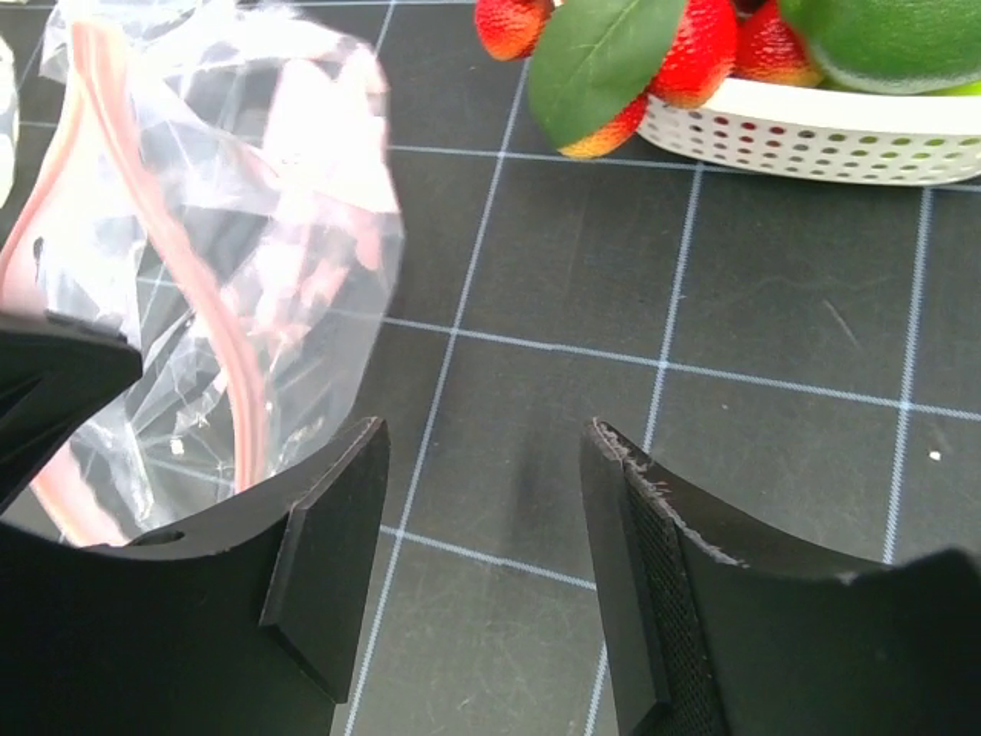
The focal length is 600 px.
The separation between the fingertips and the basket at (938, 131) measures 19.1 cm.
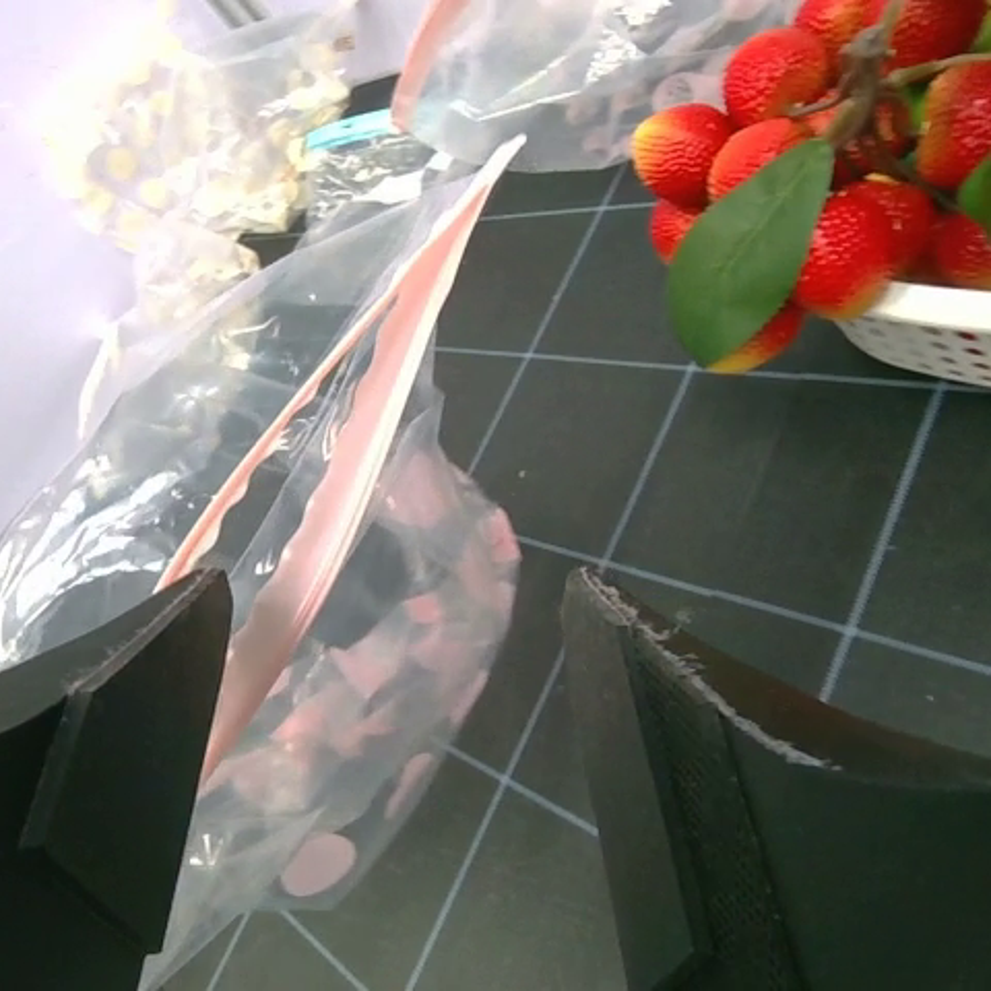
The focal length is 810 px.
The separation between the fingertips and the green leaf at (738, 263) measures 17.7 cm.
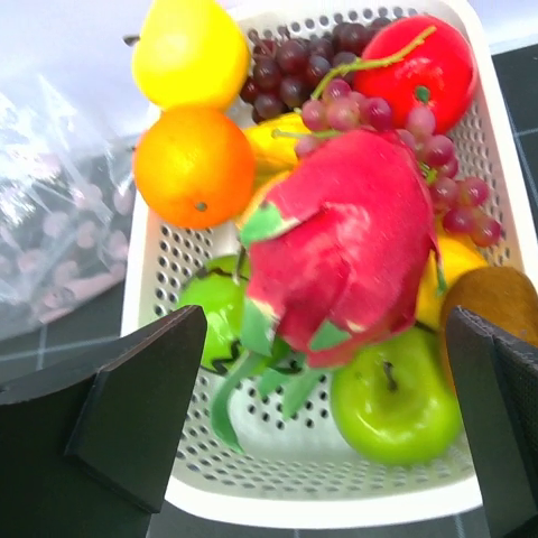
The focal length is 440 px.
The separation between the fingertips and the green apple at (395, 408) measures 10.5 cm.
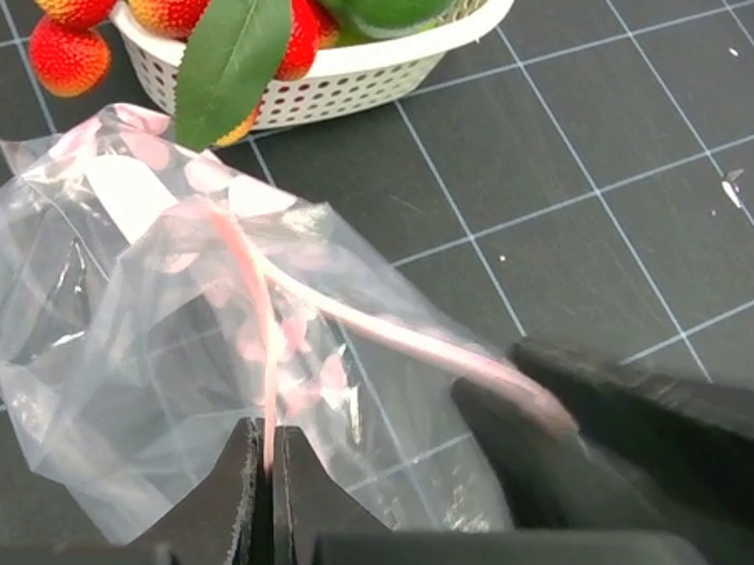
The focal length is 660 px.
The separation between the fingertips and the basket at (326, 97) measures 27.7 cm.
